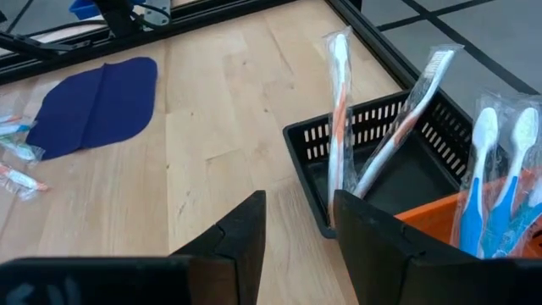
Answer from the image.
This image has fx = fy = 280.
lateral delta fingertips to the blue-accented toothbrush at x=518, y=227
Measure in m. Roughly 0.154 m to the right.
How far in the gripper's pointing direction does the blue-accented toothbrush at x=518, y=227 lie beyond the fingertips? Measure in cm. About 5.7 cm, forward only.
